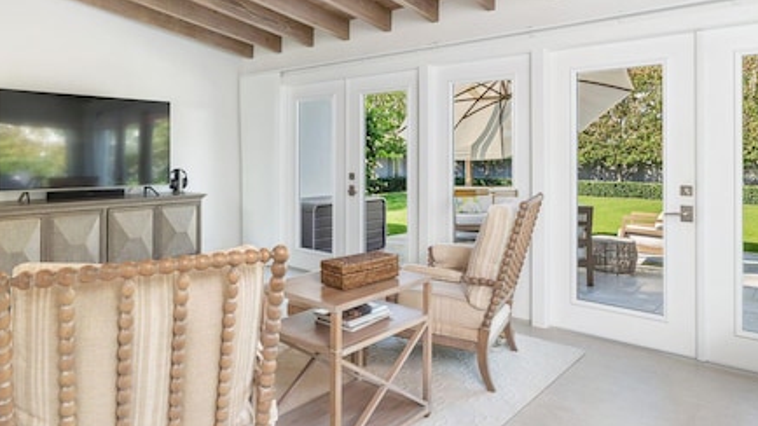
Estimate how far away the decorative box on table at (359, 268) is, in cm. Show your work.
Opposite edges: (319, 277), (399, 265)
Physical size ≈ 38.5 cm
Size in pixels = √((399 − 319)² + (277 − 265)²) = 81 px
Focal length ≈ 540 px
Distance = focal length × physical size / size in pixels = 540 × 38.5 / 81 = 256.7 cm
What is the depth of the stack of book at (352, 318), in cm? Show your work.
Opposite edges: (315, 322), (390, 311)
Physical size ≈ 35.8 cm
Size in pixels = √((390 − 315)² + (322 − 311)²) = 76 px
Distance = focal length × physical size / size in pixels = 540 × 35.8 / 76 = 254.4 cm
